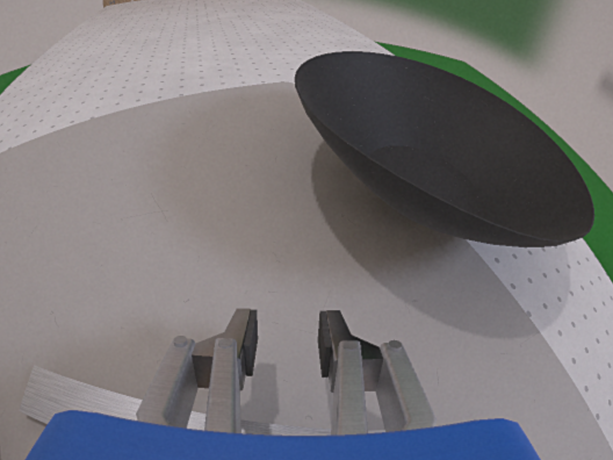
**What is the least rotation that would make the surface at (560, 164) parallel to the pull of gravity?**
~31°.

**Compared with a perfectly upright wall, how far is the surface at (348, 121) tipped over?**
~48°.

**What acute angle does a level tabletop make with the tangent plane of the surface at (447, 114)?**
~44°.

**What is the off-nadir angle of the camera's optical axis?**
~44°.

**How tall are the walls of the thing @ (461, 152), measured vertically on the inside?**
~2.6 inches.

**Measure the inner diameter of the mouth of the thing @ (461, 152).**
~9.3 inches.

